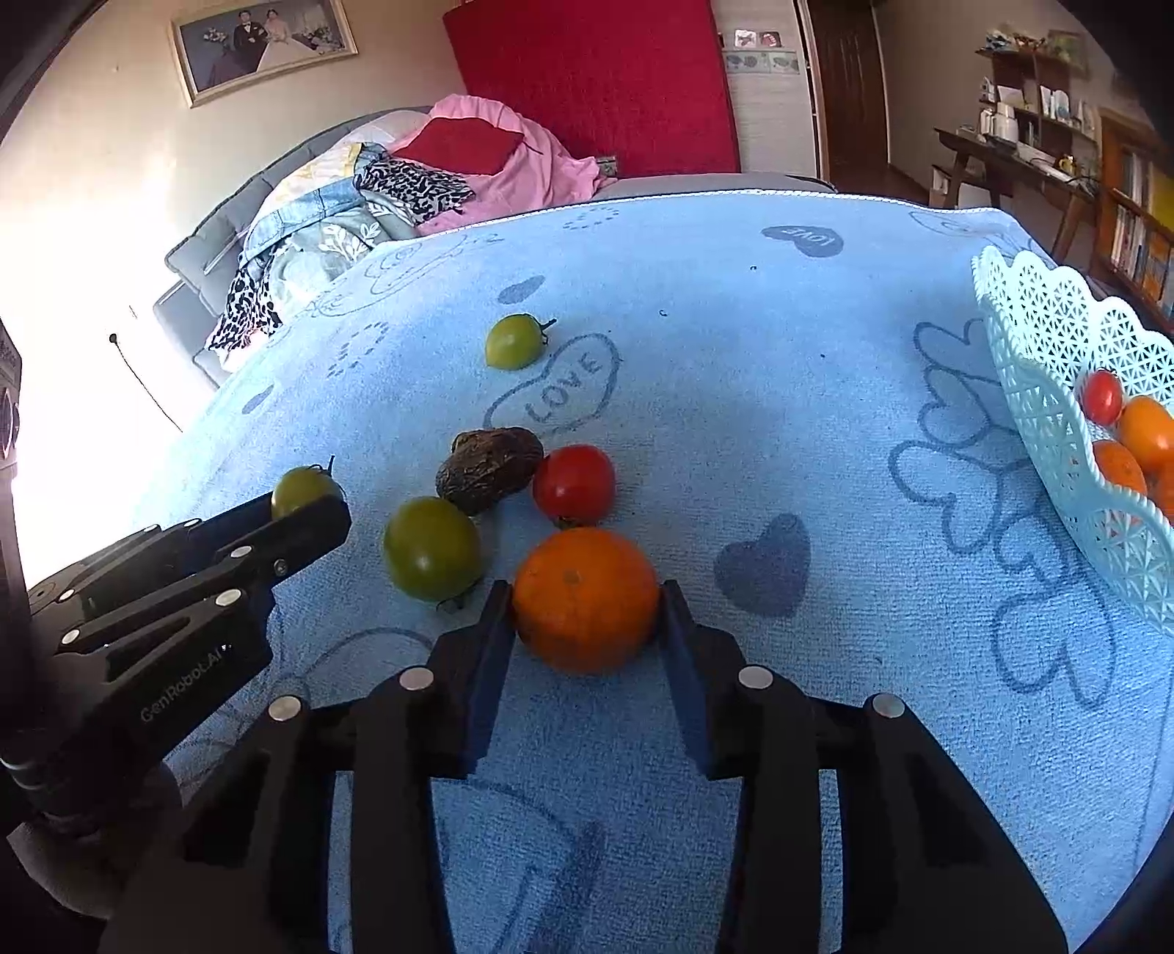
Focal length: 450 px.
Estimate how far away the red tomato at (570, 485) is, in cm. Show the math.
Real span ≈ 2.8 cm
Edge pixels: (531, 488), (616, 482)
Span in the image = √((616 − 531)² + (488 − 482)²) = 85 px
Depth = focal length × real span / span in the image = 450 × 2.8 / 85 = 14.8 cm
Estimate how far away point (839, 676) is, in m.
0.101
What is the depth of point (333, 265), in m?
0.811
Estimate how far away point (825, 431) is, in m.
0.156
